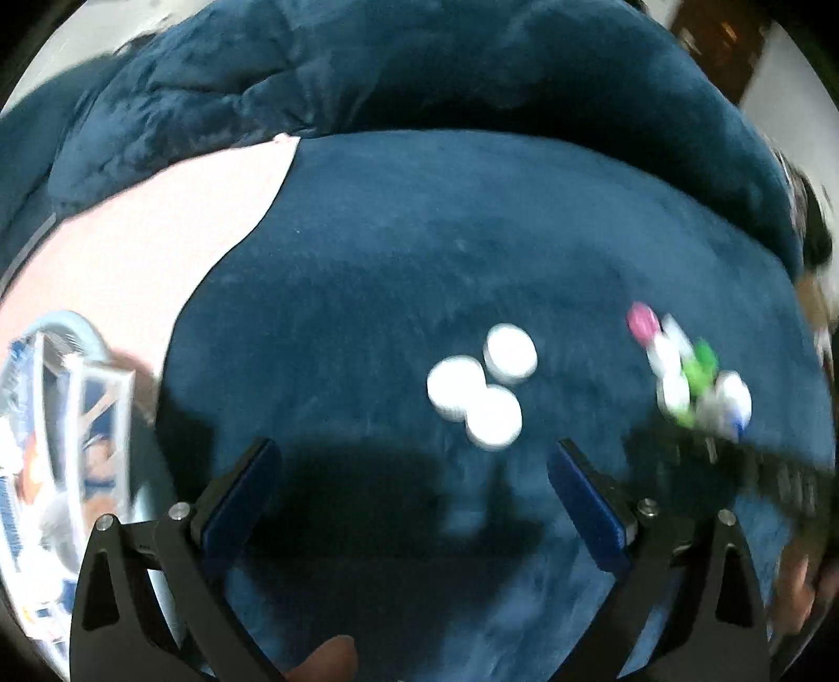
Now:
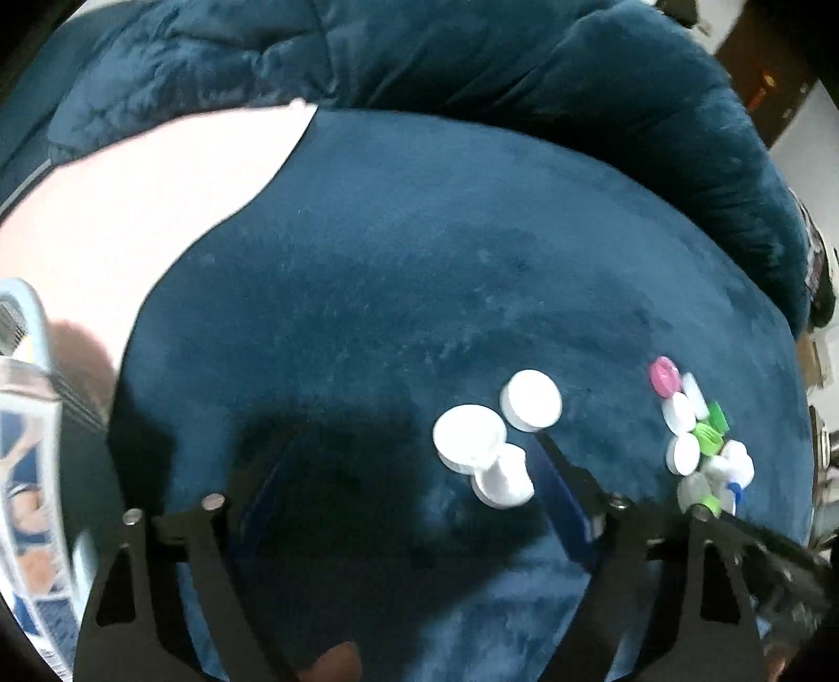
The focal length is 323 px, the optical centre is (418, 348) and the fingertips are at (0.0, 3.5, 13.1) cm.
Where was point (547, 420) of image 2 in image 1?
[525, 368]
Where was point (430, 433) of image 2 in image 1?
[426, 390]
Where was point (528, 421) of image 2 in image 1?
[509, 370]
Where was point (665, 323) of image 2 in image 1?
[645, 279]
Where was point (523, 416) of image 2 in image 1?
[503, 367]
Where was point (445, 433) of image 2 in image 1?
[436, 384]
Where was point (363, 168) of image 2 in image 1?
[349, 185]
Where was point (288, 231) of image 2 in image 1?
[291, 247]
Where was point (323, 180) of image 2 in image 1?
[315, 201]
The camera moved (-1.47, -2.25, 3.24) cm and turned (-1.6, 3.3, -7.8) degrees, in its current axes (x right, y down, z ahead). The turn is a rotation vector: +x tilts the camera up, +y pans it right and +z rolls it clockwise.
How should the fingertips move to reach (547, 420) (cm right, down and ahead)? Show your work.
Same point in image 1: (525, 368)
Lens distortion: too large to triangulate
Depth by eye ≈ 15.0 cm
Right of the camera ≈ 6.4 cm
Down from the camera ≈ 3.6 cm
From the fingertips = (right, down, depth) − fingertips = (6.4, 3.6, 15.0) − (0.0, 3.5, 13.1) = (6.4, 0.1, 1.9) cm
Would closing now pinch that exact spot? no
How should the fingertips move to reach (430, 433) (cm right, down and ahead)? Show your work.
Same point in image 1: (426, 390)
Lens distortion: small
Without the rotation = (426, 390) rotated by (1.6, -3.3, 7.8) degrees = (402, 380)
Shift in y = 380 − 433 = -53 px
Pixels from centre = 380 − 348 = 32 px
Depth = (focal length × move down − pixels from centre × move ahead) ÷ shift = (323 × (-2.25) − 32 × 3.24) ÷ (-53) = (-726.75 − 103.68) ÷ (-53) = -830.43 ÷ (-53) = 15.7 cm
Right of the camera = (x − centre x) × depth ÷ focal length = (430 − 418) × 15.7 ÷ 323 = 0.6 cm
Down from the camera = (y − centre y) × depth ÷ focal length = (433 − 348) × 15.7 ÷ 323 = 4.1 cm
From the fingertips = (right, down, depth) − fingertips = (0.6, 4.1, 15.7) − (0.0, 3.5, 13.1) = (0.6, 0.6, 2.6) cm
Would closing now pinch that exact spot? no
